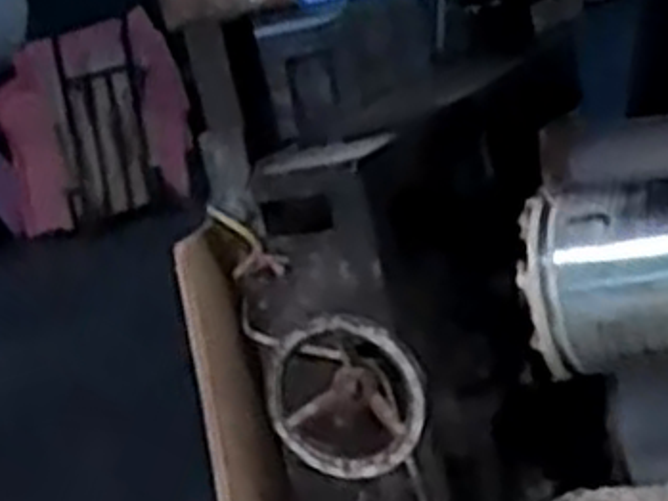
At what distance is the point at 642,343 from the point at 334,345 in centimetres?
33.0

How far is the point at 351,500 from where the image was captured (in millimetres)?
1317

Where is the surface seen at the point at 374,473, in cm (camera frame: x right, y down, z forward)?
(3.8, 21.3, 124.0)

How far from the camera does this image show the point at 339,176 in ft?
4.00

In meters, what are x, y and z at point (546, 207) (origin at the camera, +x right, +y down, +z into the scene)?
(0.225, -0.046, 1.373)

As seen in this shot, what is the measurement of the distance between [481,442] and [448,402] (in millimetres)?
75

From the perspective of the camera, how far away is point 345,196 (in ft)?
4.01

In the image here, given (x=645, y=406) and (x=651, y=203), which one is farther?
(x=645, y=406)

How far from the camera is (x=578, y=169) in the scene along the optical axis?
4.553 ft

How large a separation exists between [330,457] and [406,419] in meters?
0.09

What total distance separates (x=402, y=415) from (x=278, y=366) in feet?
0.42

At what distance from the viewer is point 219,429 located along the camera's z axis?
1.30 m

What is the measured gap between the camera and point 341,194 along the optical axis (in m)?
1.22

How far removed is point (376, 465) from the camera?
4.072 feet

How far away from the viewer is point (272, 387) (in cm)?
124.7

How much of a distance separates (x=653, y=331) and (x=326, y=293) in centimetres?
34.8

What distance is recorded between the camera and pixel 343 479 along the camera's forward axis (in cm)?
125.5

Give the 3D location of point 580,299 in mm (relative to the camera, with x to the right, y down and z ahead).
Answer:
(255, 50, 1338)

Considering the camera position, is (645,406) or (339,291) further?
(645,406)

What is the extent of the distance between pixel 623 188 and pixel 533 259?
4.73 inches

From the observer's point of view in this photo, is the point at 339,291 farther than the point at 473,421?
No
